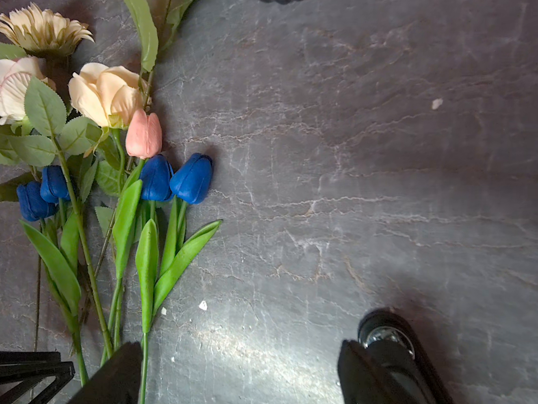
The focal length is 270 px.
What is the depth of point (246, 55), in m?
0.256
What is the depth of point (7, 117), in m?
0.313
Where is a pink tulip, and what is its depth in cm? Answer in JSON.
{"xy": [143, 134], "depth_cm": 26.6}
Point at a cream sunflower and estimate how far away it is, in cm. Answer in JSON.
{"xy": [40, 27], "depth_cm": 31.5}
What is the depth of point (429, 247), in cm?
18.8
